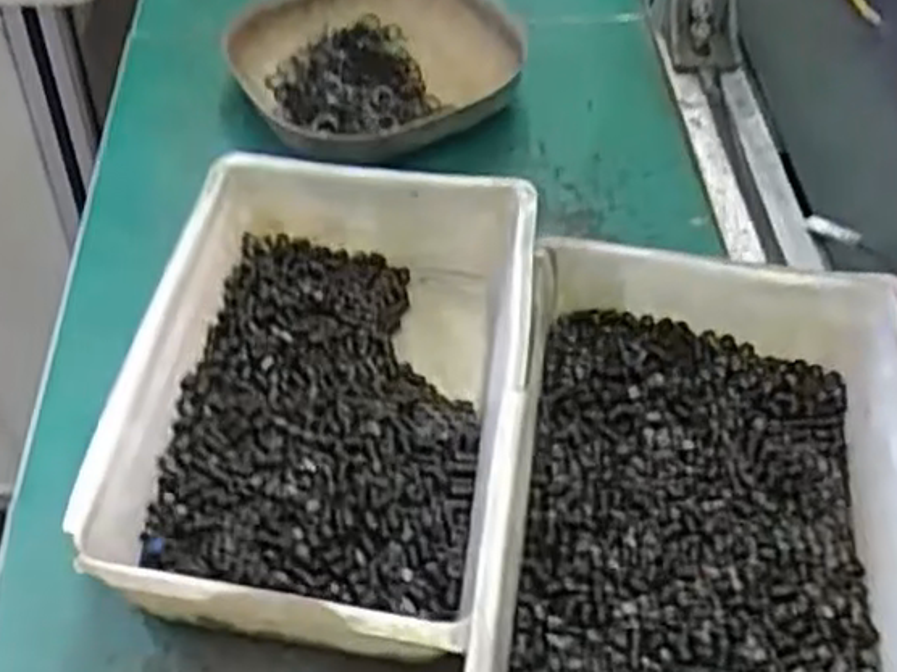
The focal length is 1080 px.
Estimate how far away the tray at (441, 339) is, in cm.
40.8
